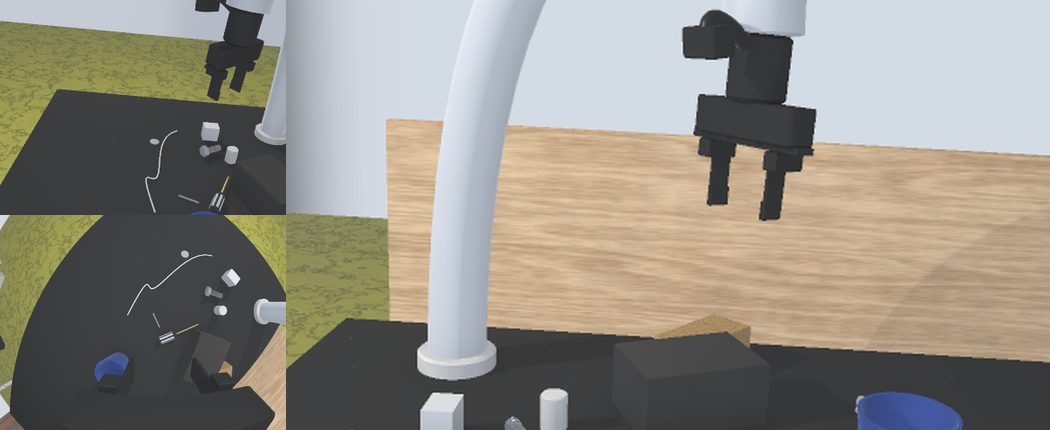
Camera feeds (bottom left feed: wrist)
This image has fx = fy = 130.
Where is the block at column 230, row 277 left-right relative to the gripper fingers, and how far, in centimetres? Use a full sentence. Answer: Laterally, the block at column 230, row 277 lies away from the gripper tips by 21.2 centimetres to the right.
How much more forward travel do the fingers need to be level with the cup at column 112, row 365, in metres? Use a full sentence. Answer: Measured along the approach axis, the fingertips are short of the cup at column 112, row 365 by 0.243 metres.
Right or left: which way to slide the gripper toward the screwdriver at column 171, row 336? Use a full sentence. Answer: To center on the screwdriver at column 171, row 336, the arm must translate right.
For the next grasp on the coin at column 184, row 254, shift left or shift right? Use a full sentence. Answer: To reach the coin at column 184, row 254, the hand has to go right.
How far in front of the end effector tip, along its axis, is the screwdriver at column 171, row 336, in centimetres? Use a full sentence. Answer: Looking down the gripper's axis, the fingertips are behind the screwdriver at column 171, row 336 by 23.4 centimetres.
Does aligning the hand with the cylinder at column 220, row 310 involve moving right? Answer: Yes
